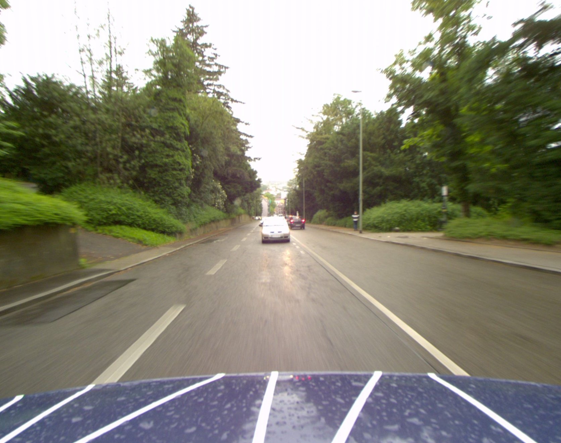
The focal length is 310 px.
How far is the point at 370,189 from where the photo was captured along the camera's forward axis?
26.2 meters

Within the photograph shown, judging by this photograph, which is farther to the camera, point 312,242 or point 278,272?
point 312,242

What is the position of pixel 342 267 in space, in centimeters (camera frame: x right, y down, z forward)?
(189, 140, 939)

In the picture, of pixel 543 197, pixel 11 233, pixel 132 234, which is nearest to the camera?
pixel 11 233

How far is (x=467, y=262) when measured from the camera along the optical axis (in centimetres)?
939

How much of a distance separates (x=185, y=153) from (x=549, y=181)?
775 inches

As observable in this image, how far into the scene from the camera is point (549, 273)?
7.07 meters

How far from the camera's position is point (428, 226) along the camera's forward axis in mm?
22236

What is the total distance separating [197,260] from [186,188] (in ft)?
36.5

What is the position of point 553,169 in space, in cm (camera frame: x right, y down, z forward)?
(834, -159, 949)

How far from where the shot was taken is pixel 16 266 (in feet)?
23.8

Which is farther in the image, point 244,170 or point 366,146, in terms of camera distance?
point 244,170

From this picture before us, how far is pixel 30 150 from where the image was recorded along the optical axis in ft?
65.9

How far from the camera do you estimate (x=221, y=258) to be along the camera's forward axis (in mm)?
12579

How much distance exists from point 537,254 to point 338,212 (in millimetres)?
27137

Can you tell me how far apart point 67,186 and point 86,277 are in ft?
42.9

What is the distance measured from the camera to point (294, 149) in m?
46.0

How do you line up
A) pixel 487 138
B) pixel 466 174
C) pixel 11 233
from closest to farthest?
pixel 11 233 → pixel 487 138 → pixel 466 174

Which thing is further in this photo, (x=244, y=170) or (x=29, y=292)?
(x=244, y=170)

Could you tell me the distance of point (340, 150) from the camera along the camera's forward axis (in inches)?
1170

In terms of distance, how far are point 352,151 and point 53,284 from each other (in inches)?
1016

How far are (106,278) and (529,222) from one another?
14374 mm

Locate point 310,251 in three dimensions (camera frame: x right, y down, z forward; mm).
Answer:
(1346, 1332, 13745)
